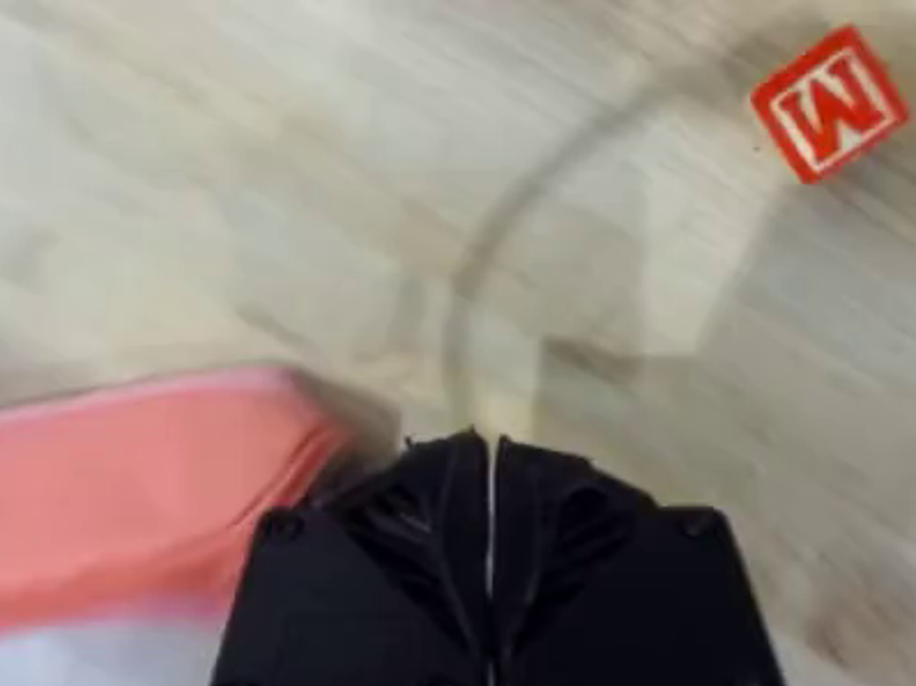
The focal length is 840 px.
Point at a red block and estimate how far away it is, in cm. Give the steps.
Pixel: (829, 102)
Endpoints: (799, 59), (862, 153)
Span in the image = √((862 − 799)² + (153 − 59)²) = 113 px
Real span ≈ 2.9 cm
Depth = focal length × real span / span in the image = 840 × 2.9 / 113 = 21.6 cm
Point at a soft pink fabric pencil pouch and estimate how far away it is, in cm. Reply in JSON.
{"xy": [56, 509], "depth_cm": 26.7}
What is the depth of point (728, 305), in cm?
26.6
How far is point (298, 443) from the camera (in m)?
0.27
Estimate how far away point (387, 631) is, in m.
0.15
